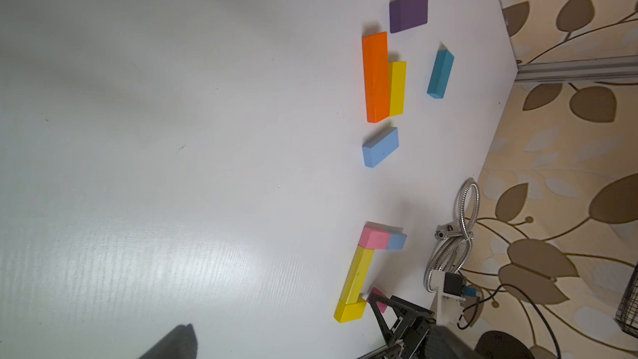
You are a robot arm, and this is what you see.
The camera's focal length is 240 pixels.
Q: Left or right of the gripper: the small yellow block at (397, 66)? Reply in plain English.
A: To reach the small yellow block at (397, 66), the hand has to go right.
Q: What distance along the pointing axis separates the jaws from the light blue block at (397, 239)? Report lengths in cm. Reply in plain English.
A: The approach depth from the fingertips to the light blue block at (397, 239) is about 28.5 centimetres.
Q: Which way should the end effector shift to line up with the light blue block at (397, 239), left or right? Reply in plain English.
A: Relative to the gripper, the light blue block at (397, 239) is on the right.
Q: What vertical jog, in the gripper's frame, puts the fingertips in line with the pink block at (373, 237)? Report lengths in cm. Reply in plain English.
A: The up/down offset of the pink block at (373, 237) from the tool axis, in the tool frame, is 12.7 centimetres down.
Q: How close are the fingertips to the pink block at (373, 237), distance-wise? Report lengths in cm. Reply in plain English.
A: The gap between the jaw tips and the pink block at (373, 237) is about 29.3 centimetres.
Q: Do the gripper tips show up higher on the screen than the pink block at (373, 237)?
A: No.
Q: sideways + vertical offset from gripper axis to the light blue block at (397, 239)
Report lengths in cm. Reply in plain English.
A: To center the light blue block at (397, 239) on the tool axis, the gripper moves 14.9 centimetres right and 15.7 centimetres down.
